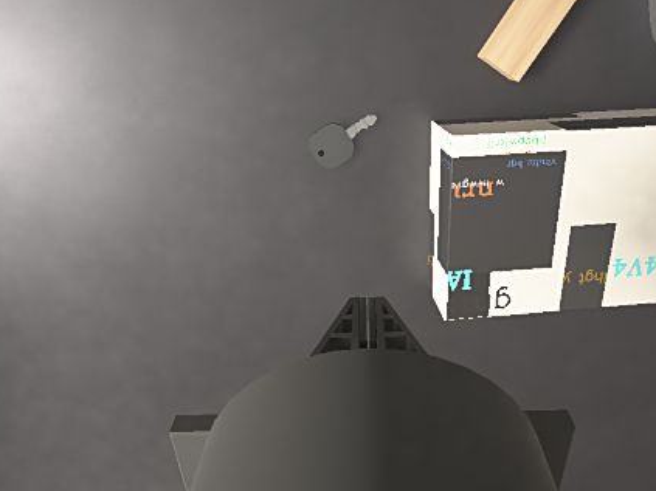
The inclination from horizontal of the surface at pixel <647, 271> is 0 deg.
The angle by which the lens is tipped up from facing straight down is 24 deg.
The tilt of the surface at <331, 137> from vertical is 90 deg.
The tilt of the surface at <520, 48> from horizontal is 0 deg.
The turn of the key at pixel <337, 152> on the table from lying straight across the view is 33 deg.
